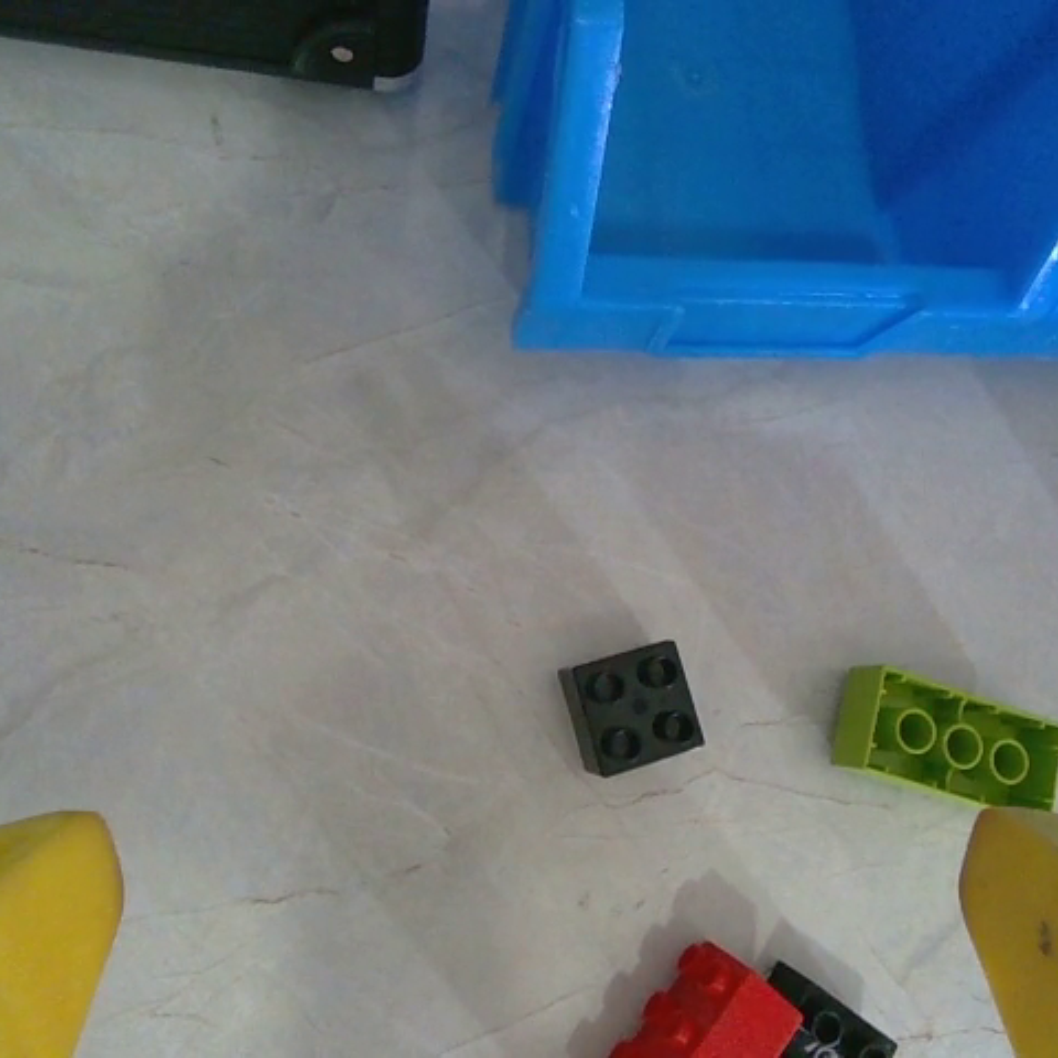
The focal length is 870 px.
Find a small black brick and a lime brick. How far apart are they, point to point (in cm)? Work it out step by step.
Small black brick: pixel (631, 708), depth ≈ 24.2 cm
Lime brick: pixel (946, 737), depth ≈ 25.5 cm
Difference across the image ≈ 9.6 cm
Depth difference = 25.5 − 24.2 = 1.3 cm
Distance = √(difference across the image² + depth difference²) = √(9.6² + 1.3²) = 9.7 cm
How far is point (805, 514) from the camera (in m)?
0.284
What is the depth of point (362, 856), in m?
0.238
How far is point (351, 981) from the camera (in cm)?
23.1
